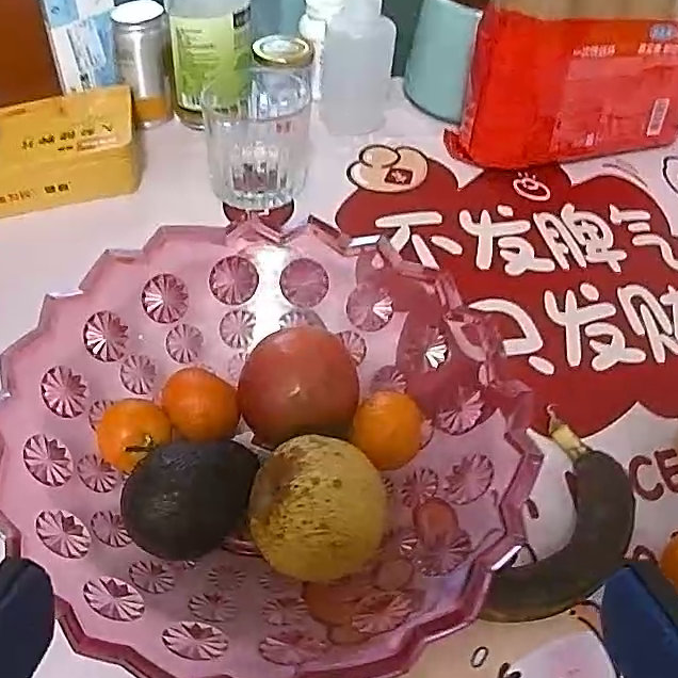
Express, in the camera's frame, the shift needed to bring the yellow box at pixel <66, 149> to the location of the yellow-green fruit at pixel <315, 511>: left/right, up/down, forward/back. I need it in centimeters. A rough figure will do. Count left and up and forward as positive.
(-20, -24, -18)
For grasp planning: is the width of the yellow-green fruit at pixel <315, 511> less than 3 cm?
no
